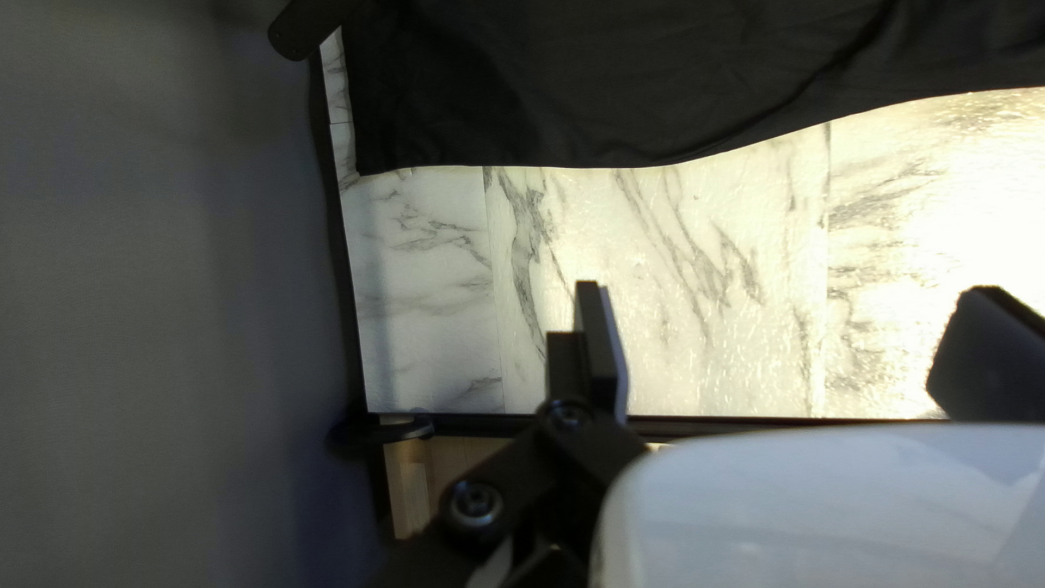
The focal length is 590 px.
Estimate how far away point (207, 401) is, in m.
0.475
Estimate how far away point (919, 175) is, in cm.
48.4
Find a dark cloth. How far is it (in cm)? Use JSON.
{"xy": [524, 82], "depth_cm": 54.0}
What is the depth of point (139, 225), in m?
0.416
